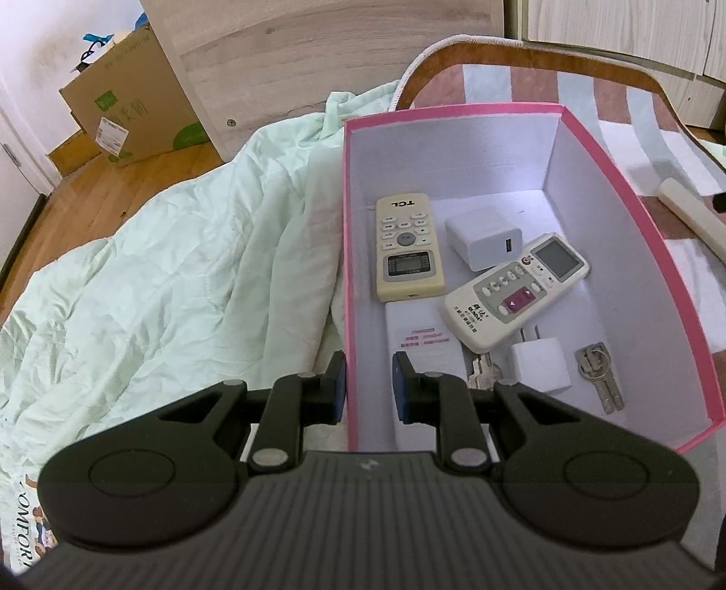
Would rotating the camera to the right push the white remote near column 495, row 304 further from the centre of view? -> no
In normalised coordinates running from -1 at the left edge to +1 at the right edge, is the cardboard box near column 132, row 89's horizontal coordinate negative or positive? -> negative
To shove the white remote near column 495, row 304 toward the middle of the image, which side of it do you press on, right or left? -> right
